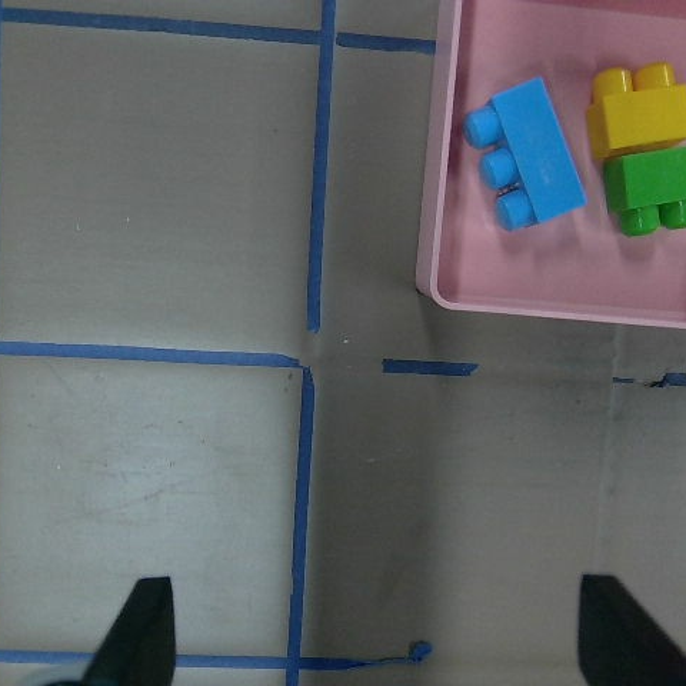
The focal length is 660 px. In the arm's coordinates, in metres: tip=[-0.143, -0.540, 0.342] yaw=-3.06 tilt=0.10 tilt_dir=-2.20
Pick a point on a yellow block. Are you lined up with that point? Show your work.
Yellow block: pixel (640, 113)
Spot straight below the gripper: (319, 404)
Error right in the picture ≈ 0.230 m
Error up in the picture ≈ 0.205 m
Picture right, in the arm's axes = (cos(yaw), sin(yaw)) = (cos(-3.06), sin(-3.06)) = (-0.997, -0.082)
Picture up, in the arm's axes = (-sin(yaw), cos(yaw)) = (0.082, -0.997)
Move = error right × picture right + error up × picture up = 0.230 × (-0.997, -0.082) + 0.205 × (0.082, -0.997) = (-0.213, -0.223) m
Target = tip + move = (-0.143, -0.540) + (-0.213, -0.223) = (-0.356, -0.763) m
Length of the move = √((-0.213)² + (-0.223)²) = 0.308 m
Lined up (within 0.02 m)? 0.308 ≥ 0.02, so no
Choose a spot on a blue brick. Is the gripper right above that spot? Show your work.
Blue brick: pixel (532, 163)
Spot straight below the gripper: (319, 404)
Error right in the picture ≈ 0.153 m
Error up in the picture ≈ 0.172 m
Picture right, in the arm's axes = (cos(yaw), sin(yaw)) = (cos(-3.06), sin(-3.06)) = (-0.997, -0.082)
Picture up, in the arm's axes = (-sin(yaw), cos(yaw)) = (0.082, -0.997)
Move = error right × picture right + error up × picture up = 0.153 × (-0.997, -0.082) + 0.172 × (0.082, -0.997) = (-0.138, -0.184) m
Target = tip + move = (-0.143, -0.540) + (-0.138, -0.184) = (-0.281, -0.724) m
Length of the move = √((-0.138)² + (-0.184)²) = 0.230 m
Lined up (within 0.02 m)? 0.230 ≥ 0.02, so no
